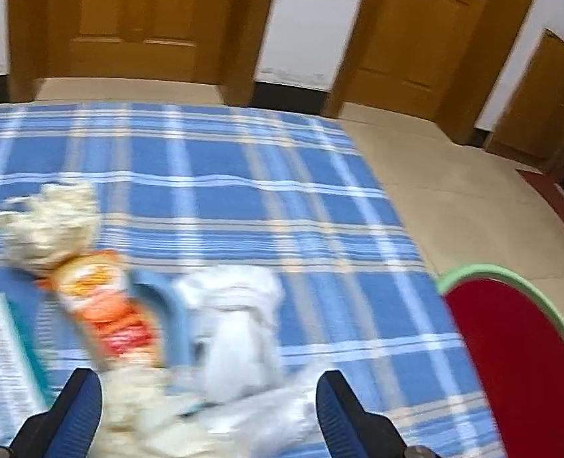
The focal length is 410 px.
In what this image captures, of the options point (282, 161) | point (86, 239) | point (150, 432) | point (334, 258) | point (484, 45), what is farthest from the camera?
point (484, 45)

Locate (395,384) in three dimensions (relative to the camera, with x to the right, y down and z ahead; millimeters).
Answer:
(71, 91, 227)

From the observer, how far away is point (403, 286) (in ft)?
0.951

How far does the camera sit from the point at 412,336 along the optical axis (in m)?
0.258

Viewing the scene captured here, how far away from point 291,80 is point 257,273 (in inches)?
62.30

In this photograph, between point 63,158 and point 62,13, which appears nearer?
point 63,158

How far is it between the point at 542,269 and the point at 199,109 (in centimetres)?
169.3

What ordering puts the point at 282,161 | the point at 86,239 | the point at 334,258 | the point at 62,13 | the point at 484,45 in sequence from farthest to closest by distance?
the point at 484,45
the point at 62,13
the point at 282,161
the point at 334,258
the point at 86,239

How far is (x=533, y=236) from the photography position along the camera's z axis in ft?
5.589

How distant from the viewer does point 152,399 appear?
123 mm

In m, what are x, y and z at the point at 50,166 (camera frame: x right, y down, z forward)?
(-0.177, -0.053, 0.278)

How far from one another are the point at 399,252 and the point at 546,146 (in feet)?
9.158

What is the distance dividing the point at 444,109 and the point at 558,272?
3.685ft

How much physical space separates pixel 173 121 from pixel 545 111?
2631 mm

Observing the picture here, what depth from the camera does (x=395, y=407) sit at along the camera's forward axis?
21.5 centimetres

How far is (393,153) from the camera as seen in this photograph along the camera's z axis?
1766mm

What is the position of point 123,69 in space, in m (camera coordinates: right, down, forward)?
(-0.658, -0.712, 1.582)

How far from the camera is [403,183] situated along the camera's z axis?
159.9 cm

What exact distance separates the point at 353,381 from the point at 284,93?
1616 millimetres

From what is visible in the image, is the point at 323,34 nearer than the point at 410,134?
Yes

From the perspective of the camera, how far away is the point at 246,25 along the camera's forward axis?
144.5cm

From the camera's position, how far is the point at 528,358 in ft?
1.258

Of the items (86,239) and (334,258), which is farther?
(334,258)
